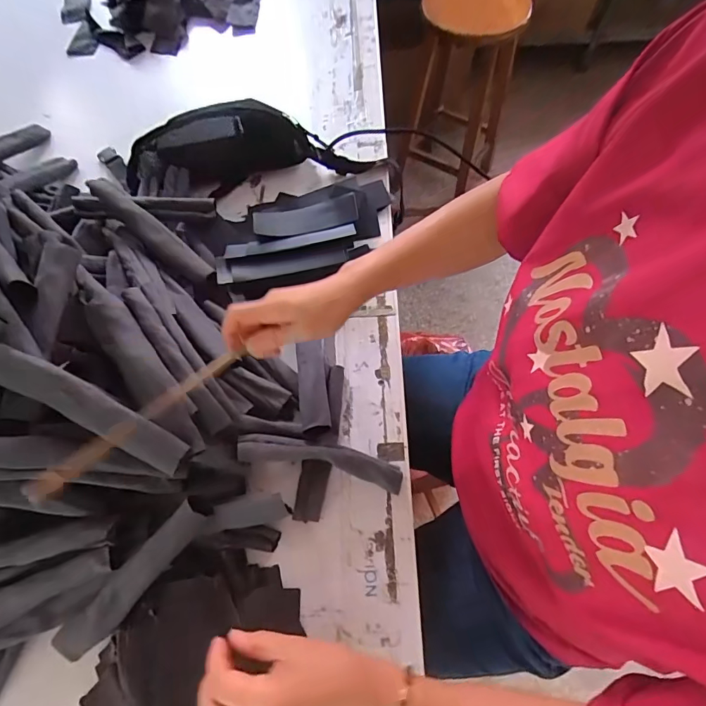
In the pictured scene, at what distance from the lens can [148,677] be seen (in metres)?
0.391

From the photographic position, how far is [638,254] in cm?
25.5

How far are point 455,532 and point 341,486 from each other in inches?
8.14

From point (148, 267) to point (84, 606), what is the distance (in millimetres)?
372

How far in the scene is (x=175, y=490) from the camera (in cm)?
45.8

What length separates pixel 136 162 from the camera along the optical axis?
68.6cm

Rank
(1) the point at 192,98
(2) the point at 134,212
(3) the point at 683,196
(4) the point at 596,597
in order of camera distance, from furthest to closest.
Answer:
(1) the point at 192,98 → (2) the point at 134,212 → (4) the point at 596,597 → (3) the point at 683,196

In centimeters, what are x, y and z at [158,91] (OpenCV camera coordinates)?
(-47.5, -63.8, 104.8)

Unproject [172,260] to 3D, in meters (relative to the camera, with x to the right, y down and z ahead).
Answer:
(-0.233, -0.119, 0.556)

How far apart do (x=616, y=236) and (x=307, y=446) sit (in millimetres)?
349

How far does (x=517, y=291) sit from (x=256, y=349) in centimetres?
25.2

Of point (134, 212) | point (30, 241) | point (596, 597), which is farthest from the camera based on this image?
point (134, 212)

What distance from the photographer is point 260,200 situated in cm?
69.3

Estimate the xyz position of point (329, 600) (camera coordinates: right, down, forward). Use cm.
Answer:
(-2.5, 26.0, 45.3)

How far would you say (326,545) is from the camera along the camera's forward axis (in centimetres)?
47.3

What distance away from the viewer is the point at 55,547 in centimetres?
41.9

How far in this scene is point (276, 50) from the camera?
0.931 m

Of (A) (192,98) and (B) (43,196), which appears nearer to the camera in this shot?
(B) (43,196)

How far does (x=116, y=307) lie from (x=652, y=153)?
0.475 m

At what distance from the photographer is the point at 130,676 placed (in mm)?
396

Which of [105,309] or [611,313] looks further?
[105,309]

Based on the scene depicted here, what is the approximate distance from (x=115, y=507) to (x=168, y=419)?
0.111 meters

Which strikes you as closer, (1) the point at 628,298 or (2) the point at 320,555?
(1) the point at 628,298
